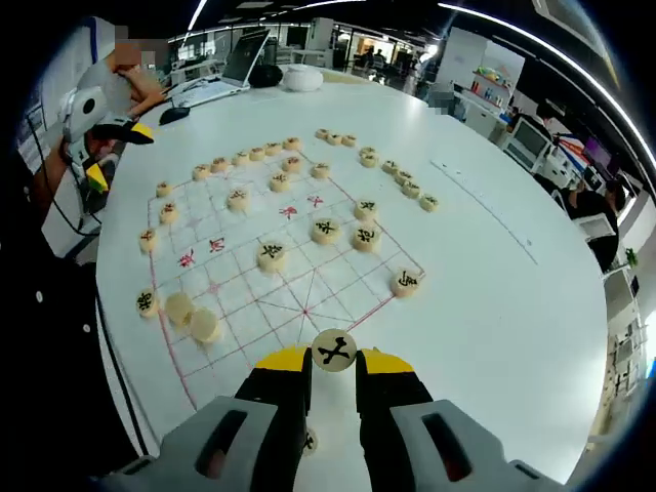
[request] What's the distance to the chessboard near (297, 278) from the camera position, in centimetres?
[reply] Close to 19.0 cm.
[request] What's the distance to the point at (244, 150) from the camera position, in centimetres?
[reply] Close to 30.9 cm.
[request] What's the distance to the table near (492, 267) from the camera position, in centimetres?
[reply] Close to 23.1 cm.
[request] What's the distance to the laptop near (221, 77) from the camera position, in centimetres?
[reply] Close to 64.4 cm.
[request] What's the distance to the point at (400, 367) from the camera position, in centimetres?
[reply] Close to 8.3 cm.
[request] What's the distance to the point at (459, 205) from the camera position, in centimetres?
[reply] Close to 29.8 cm.
